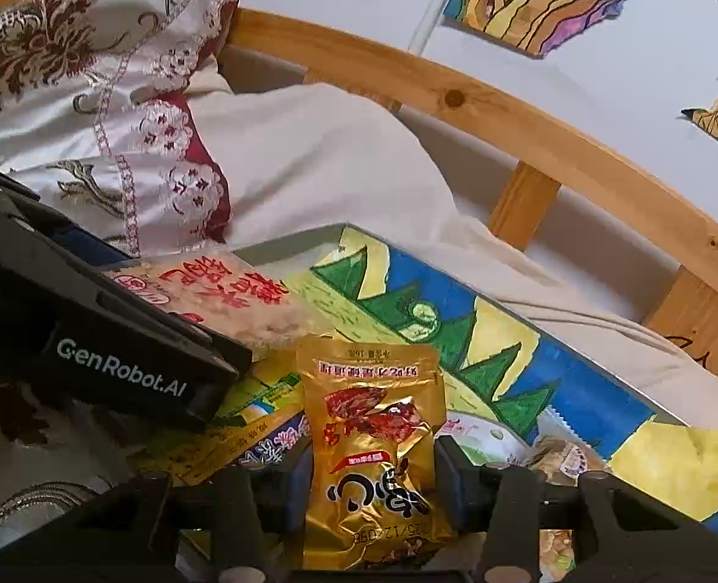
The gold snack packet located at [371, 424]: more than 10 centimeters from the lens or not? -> Yes.
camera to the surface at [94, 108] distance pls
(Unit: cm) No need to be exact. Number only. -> 33
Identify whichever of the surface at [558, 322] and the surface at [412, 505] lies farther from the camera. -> surface at [558, 322]
